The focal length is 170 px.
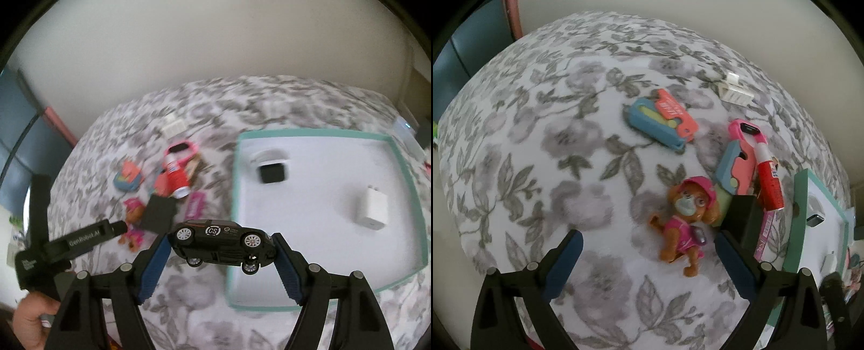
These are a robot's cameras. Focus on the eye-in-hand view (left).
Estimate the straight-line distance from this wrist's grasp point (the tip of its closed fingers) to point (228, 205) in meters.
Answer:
0.095

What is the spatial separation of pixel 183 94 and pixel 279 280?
0.519 meters

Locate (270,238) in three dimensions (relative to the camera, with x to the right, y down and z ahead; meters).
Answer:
(0.035, 0.032, 0.102)

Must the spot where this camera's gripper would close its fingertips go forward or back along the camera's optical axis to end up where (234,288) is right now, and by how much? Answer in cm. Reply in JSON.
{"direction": "forward", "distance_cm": 3.5}

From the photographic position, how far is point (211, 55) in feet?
1.316

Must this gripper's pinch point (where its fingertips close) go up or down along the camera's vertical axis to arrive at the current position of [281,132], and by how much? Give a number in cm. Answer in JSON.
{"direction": "up", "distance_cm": 12.3}

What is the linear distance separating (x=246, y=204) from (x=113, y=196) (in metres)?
0.272

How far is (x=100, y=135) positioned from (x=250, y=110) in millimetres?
572

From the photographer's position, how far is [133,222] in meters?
0.226

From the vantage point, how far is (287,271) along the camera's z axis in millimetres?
76

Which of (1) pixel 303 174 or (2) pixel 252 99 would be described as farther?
(2) pixel 252 99

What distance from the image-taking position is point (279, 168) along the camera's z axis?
0.194 metres

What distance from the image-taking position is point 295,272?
6.8cm

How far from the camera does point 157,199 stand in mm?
215

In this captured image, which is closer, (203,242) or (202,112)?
(203,242)

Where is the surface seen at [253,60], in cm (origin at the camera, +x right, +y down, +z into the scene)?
(10.7, -39.2, 38.1)

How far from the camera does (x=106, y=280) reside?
0.200 feet

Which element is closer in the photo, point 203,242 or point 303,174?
point 203,242

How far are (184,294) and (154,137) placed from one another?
1.080 feet

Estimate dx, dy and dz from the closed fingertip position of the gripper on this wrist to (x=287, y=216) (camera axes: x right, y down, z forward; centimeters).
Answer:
(8.3, -0.4, 6.1)

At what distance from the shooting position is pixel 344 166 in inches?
7.69

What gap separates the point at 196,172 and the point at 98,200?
0.252 meters

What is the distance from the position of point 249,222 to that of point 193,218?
0.075 m

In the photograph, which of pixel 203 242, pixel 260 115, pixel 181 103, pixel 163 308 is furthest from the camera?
pixel 181 103

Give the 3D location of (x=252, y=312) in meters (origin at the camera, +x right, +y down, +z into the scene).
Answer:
(0.038, 0.137, 0.147)

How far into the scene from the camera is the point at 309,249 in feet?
0.533

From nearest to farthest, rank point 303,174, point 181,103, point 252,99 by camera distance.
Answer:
1. point 303,174
2. point 252,99
3. point 181,103
